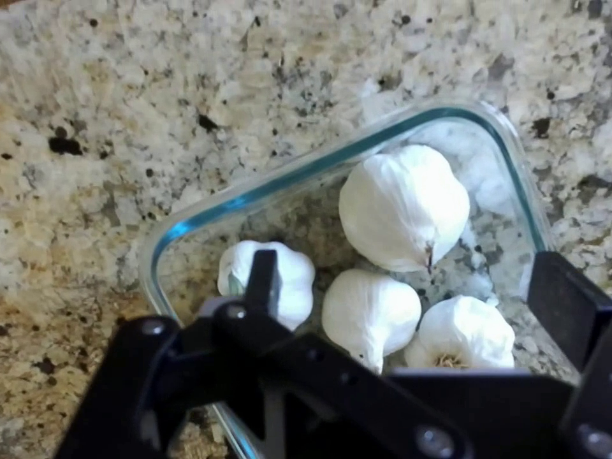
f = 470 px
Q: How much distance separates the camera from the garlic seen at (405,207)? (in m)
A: 0.201 m.
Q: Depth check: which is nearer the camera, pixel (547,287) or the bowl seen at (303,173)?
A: Pixel (547,287).
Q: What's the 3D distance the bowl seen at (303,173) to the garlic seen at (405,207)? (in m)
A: 0.065 m.
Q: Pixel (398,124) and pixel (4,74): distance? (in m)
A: 0.201 m.
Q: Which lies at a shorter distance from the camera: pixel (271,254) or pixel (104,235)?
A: Pixel (271,254).
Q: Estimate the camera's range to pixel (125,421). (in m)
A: 0.081 m.
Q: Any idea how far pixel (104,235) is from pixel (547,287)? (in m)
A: 0.222 m.
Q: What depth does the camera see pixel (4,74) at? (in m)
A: 0.242 m.
